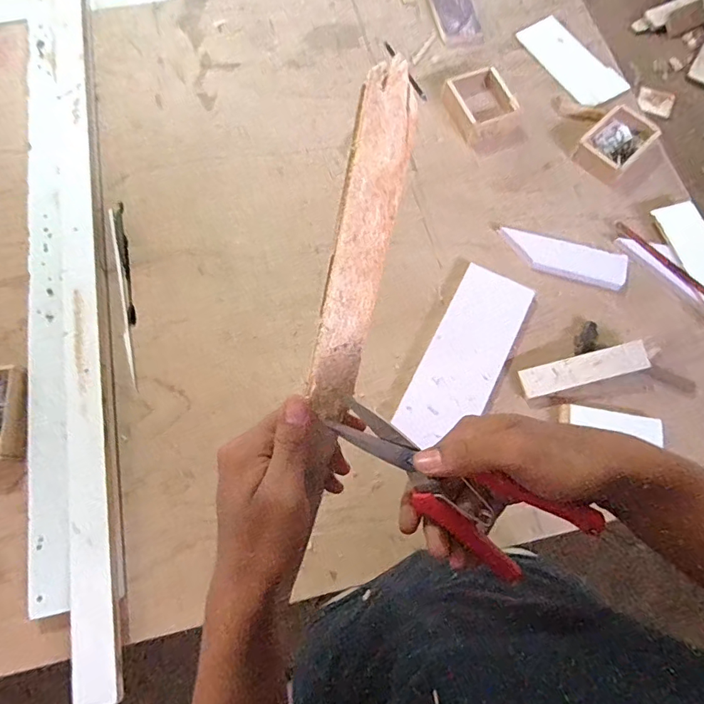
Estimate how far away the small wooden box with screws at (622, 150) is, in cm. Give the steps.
Edges: (647, 118), (597, 178)
True size ≈ 14.5 cm
Size in the image = √((647 - 597)² + (178 - 118)²) = 78 px
Focal length ≈ 460 px
Distance = focal length · true size / size in the image = 460 · 14.5 / 78 = 85.5 cm
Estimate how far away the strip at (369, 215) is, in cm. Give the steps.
Edges: (398, 53), (331, 421)
True size ≈ 23.2 cm
Size in the image = √((398 - 331)² + (421 - 53)²) = 374 px
Distance = focal length · true size / size in the image = 460 · 23.2 / 374 = 28.5 cm
